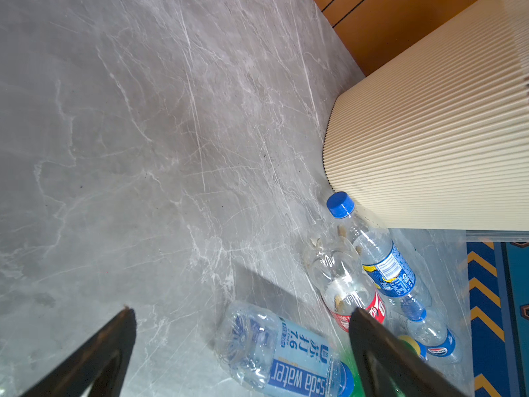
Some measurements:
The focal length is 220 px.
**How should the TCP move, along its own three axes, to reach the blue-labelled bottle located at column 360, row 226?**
Right by 16.0 centimetres, down by 8.1 centimetres and forward by 18.5 centimetres

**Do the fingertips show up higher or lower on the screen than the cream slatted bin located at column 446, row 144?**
Lower

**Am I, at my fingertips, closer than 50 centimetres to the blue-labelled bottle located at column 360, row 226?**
Yep

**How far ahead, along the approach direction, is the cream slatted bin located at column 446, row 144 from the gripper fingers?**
15.6 centimetres

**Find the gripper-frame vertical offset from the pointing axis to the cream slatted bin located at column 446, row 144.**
Up by 3.0 centimetres

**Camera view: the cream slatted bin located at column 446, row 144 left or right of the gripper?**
Right

